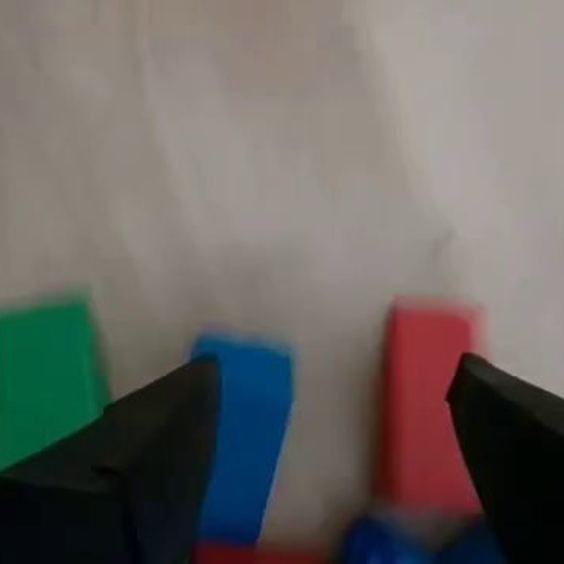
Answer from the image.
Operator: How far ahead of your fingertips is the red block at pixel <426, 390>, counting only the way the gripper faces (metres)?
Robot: 0.032 metres
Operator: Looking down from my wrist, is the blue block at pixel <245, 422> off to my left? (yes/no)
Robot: Yes
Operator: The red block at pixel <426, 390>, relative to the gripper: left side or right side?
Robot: Right
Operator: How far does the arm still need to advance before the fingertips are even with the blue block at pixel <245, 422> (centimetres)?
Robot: 2.0 centimetres
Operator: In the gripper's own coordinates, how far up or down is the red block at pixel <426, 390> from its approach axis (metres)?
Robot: Down: 0.025 metres
